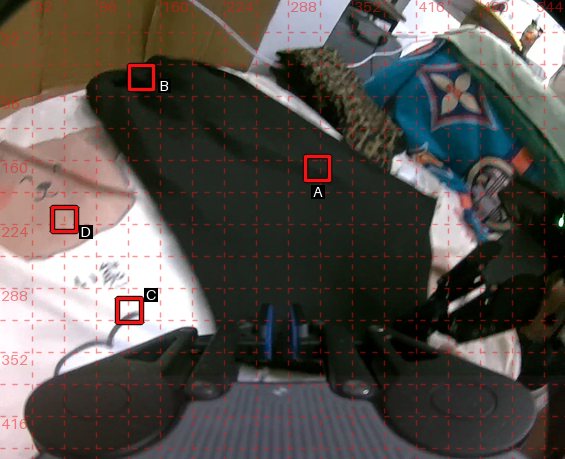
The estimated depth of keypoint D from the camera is 209 millimeters.
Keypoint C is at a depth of 198 millimeters.
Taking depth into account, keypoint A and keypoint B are 263 millimeters apart.
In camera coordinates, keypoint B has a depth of 254 millimeters.
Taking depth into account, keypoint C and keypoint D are 129 millimeters apart.
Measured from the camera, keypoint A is 321 millimeters away.
